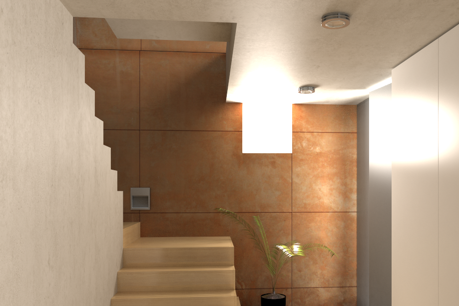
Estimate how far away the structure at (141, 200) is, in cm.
521.6
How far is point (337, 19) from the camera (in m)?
2.69
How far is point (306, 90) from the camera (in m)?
4.54
